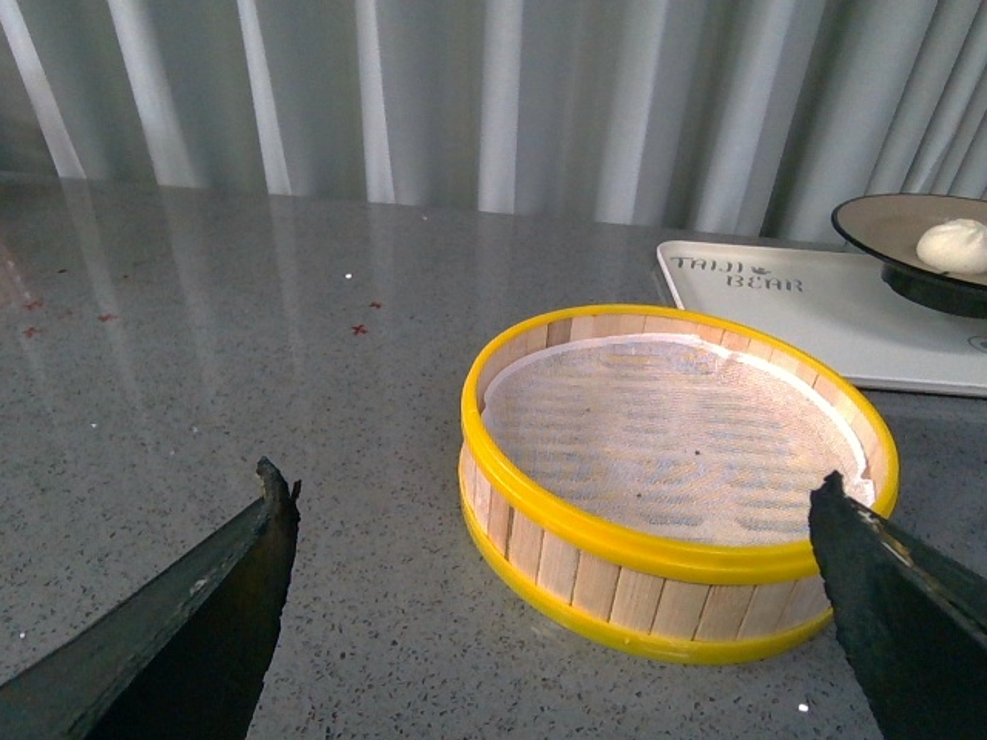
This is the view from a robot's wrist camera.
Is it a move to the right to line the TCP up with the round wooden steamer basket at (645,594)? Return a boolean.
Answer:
true
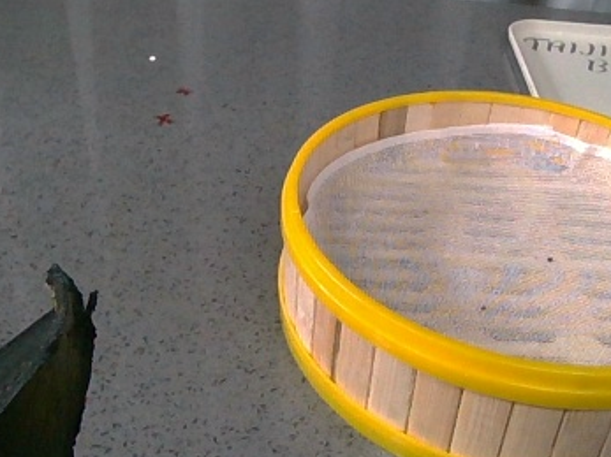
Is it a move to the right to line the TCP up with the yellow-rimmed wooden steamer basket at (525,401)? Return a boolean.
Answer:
true
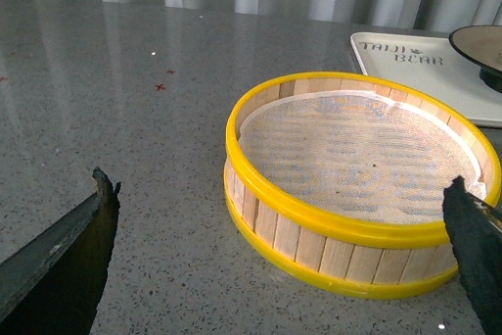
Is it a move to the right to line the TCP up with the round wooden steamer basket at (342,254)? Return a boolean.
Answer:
true
